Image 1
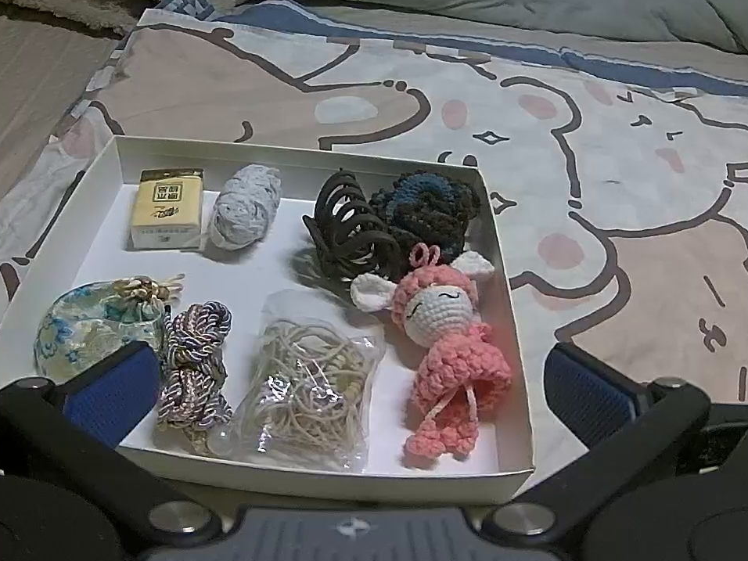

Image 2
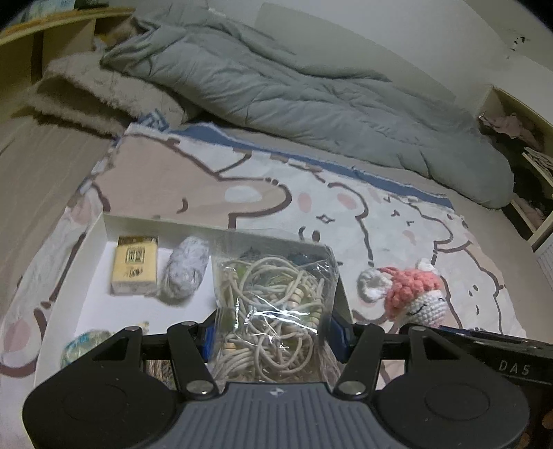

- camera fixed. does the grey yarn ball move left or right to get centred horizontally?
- Right.
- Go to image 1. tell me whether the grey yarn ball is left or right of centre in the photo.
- Left.
